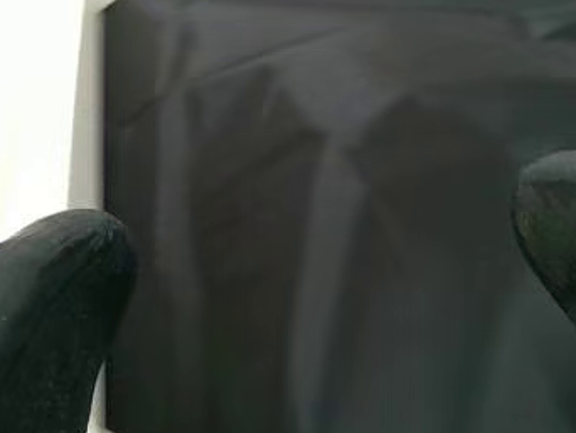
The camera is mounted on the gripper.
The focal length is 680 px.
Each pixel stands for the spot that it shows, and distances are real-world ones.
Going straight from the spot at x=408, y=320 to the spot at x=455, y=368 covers 2.1 cm.
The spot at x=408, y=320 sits 20.3 cm from the camera.
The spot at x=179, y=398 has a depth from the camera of 19.6 cm.
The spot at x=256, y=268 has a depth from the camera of 23.2 cm.
